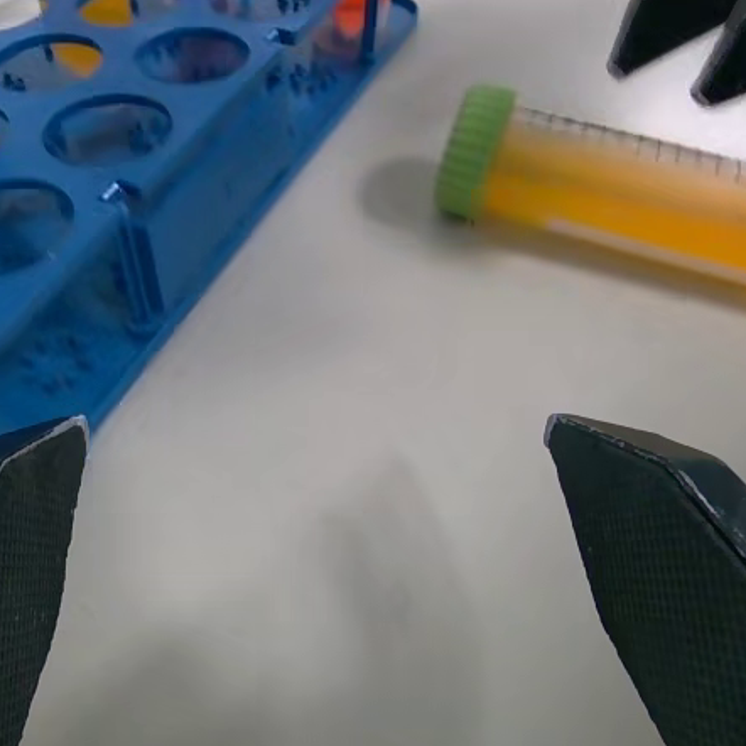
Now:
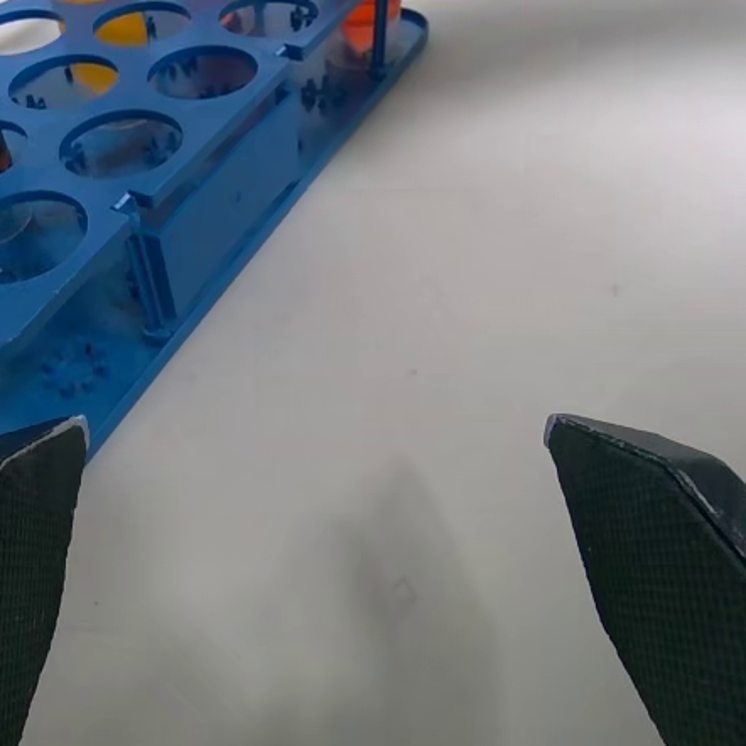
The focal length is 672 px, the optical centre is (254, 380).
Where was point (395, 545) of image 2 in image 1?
[389, 545]
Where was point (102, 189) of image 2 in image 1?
[87, 178]
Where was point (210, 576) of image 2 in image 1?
[200, 578]
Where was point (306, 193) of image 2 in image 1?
[294, 181]
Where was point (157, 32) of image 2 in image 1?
[141, 12]
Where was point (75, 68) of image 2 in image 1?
[56, 47]
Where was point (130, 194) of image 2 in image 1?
[118, 184]
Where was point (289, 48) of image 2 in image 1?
[281, 32]
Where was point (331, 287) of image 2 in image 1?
[321, 279]
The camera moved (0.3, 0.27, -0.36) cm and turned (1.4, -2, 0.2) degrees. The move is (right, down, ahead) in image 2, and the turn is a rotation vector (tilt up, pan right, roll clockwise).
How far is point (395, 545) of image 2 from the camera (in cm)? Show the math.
Same point in image 1: (389, 545)
Lens distortion: small
Without the rotation = (389, 545) rotated by (-1.4, 2, -0.2) degrees = (415, 563)
Parallax in x = 415 − 395 = 20 px
Pixels from centre = 415 − 254 = 161 px
Depth = (focal length × move right − pixels from centre × move ahead) ÷ parallax = (672 × 0.3 − 161 × (-0.36)) ÷ 20 = (201.6 − (-57.96)) ÷ 20 = 259.56 ÷ 20 = 13.0 cm
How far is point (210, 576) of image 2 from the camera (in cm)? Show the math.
Same point in image 1: (200, 578)
Lens distortion: small
Without the rotation = (200, 578) rotated by (-1.4, 2, -0.2) degrees = (224, 596)
Parallax in y = 596 − 576 = 20 px
Pixels from centre = 596 − 380 = 216 px
Depth = (focal length × move down − pixels from centre × move ahead) ÷ parallax = (672 × 0.27 − 216 × (-0.36)) ÷ 20 = (181.44 − (-77.76)) ÷ 20 = 259.2 ÷ 20 = 13.0 cm
